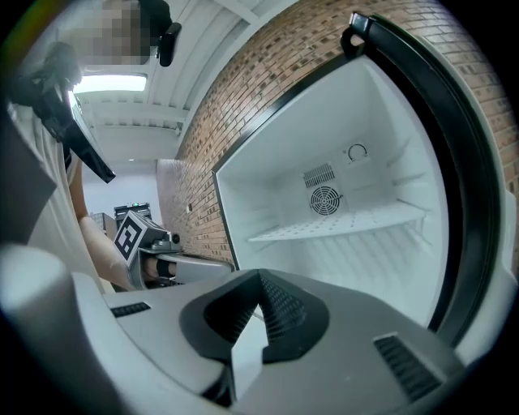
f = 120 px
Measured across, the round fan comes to 8.0 cm.
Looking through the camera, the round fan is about 31.8 cm away.
